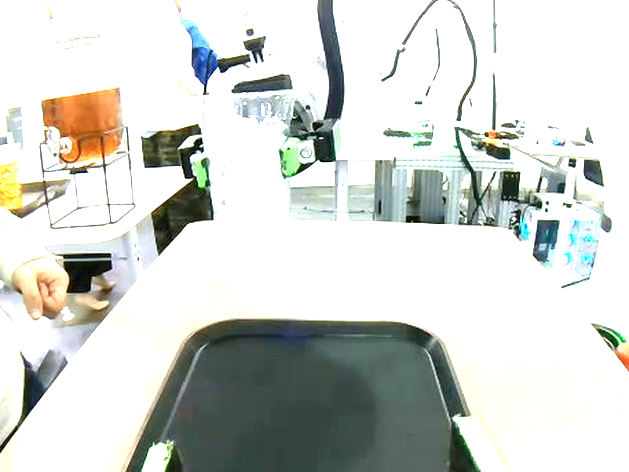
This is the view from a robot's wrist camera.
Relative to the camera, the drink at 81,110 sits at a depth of 81cm.
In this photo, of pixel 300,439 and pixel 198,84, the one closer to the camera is pixel 300,439.
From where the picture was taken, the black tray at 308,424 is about 39cm away.
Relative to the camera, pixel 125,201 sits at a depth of 103cm.
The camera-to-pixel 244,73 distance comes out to 46cm.
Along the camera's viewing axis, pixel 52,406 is 40cm out.
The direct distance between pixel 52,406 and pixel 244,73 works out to 36cm.
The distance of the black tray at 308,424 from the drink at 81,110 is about 71cm.
